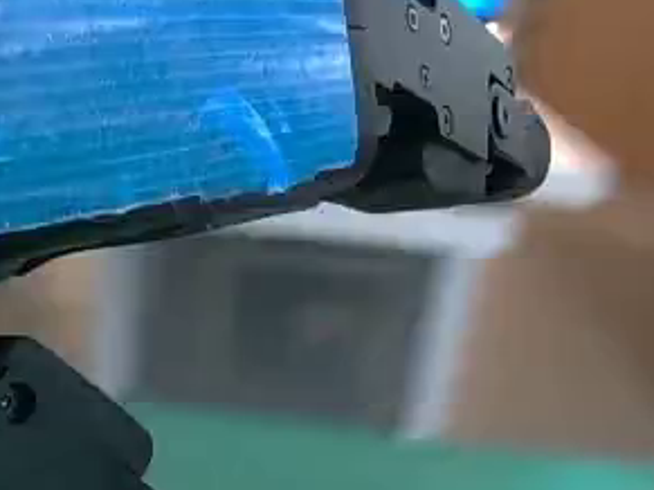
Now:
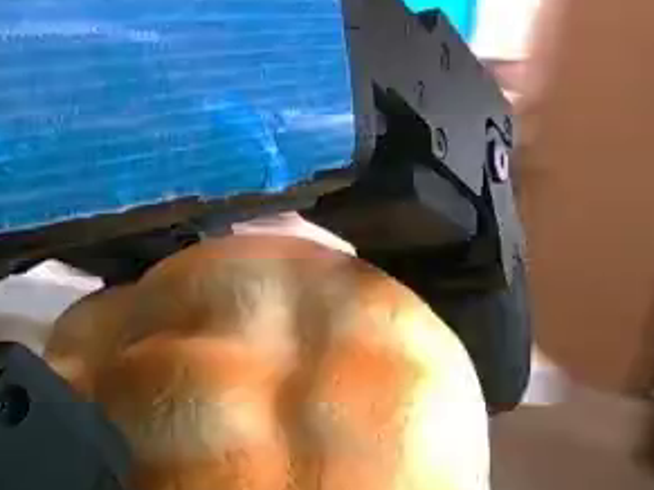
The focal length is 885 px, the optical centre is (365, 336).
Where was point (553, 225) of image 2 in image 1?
[590, 23]
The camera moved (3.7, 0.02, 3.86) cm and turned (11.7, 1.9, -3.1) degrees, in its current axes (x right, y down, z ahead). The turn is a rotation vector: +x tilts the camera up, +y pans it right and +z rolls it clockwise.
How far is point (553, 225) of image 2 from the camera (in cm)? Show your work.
Match in image 1: (590, 23)
Lens distortion: small
With the camera's turn undone = (590, 23) rotated by (-11.7, -1.9, 3.1) degrees = (560, 228)
Disparity in x = 560 - 553 = 7 px, too small to triangulate
Estimated depth ≈ 369.7 cm
